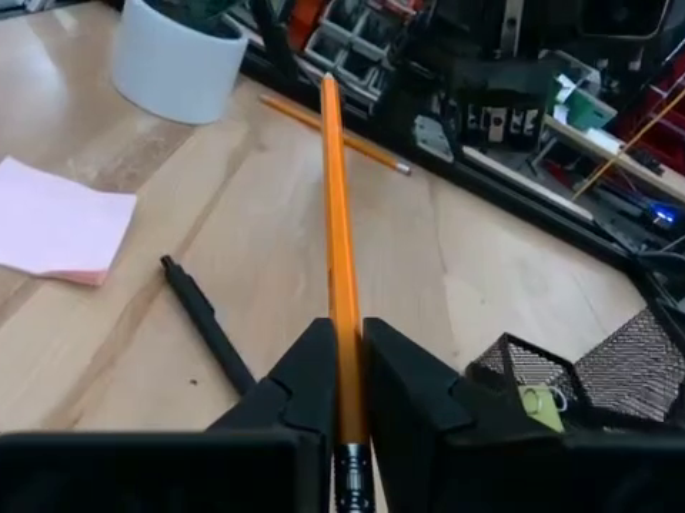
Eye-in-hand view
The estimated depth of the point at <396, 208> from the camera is 0.443 m.
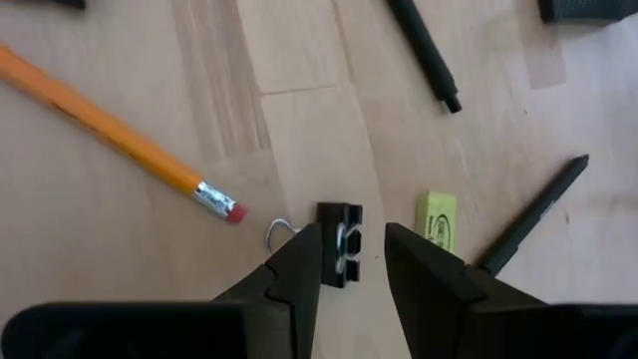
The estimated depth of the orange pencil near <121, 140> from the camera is 0.102 m.
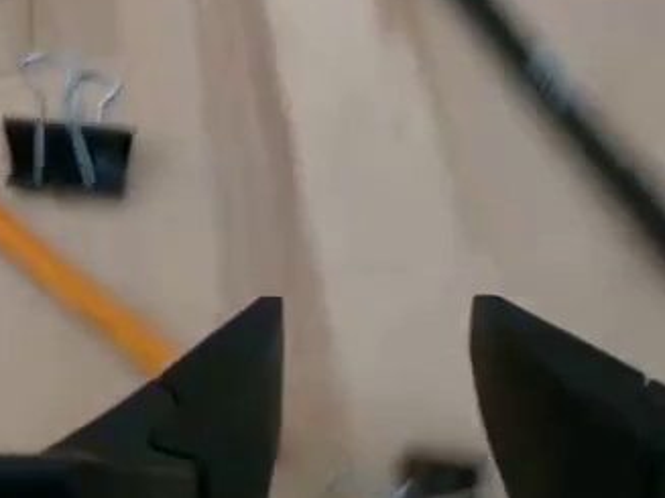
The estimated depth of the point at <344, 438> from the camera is 0.170 m.
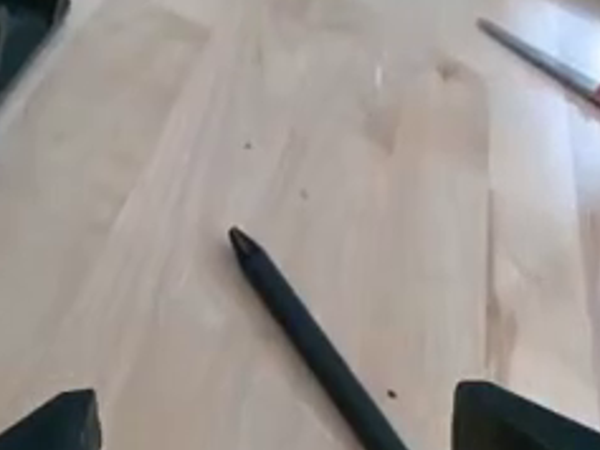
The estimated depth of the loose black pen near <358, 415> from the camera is 0.247 m.
